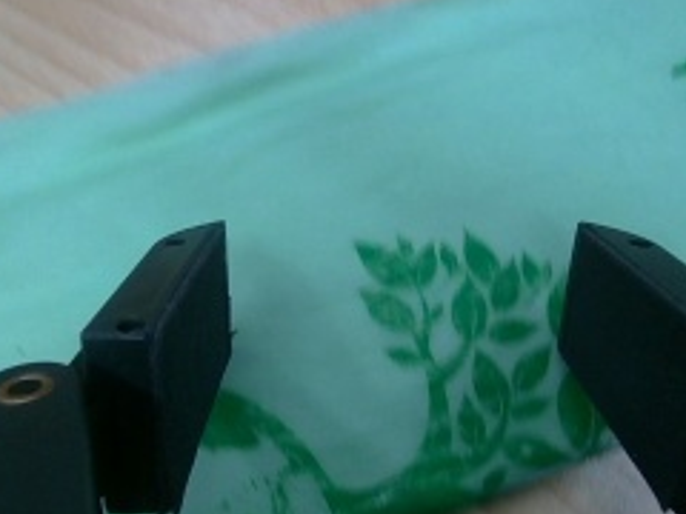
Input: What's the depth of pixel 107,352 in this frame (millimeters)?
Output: 67 millimeters.
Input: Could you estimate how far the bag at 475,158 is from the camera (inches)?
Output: 5.0 inches.
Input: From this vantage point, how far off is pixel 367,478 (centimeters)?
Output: 10.3 centimeters.
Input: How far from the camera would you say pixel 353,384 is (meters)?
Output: 0.109 meters.
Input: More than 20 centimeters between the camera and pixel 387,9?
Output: No.
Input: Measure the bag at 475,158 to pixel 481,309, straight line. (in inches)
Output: 1.3 inches.
